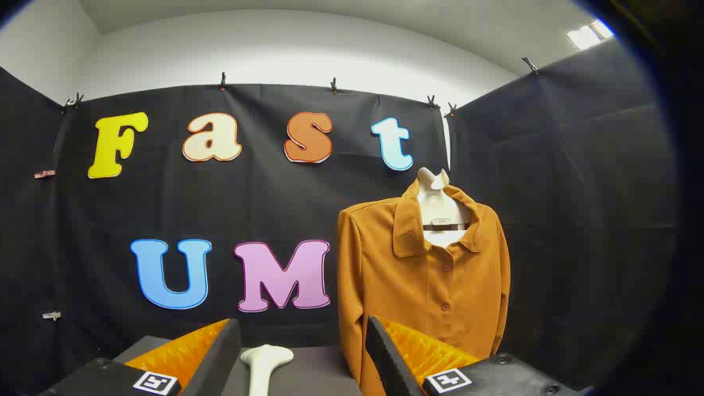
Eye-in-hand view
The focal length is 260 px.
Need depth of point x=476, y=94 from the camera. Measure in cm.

approximately 152.0 cm

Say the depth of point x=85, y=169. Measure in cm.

approximately 59.0 cm

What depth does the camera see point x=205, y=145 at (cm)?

approximately 83.2 cm

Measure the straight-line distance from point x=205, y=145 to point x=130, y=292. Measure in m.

approximately 0.698 m

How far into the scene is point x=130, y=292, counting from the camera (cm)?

approximately 61.2 cm

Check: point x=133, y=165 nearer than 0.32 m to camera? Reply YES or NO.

NO

